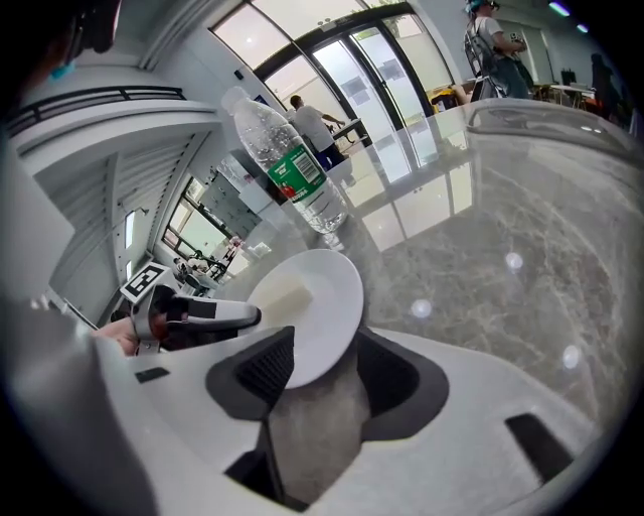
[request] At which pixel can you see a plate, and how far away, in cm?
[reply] (316, 301), 13 cm
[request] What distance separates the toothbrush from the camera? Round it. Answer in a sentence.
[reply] I'd need a view that shows the toothbrush, and this one doesn't.
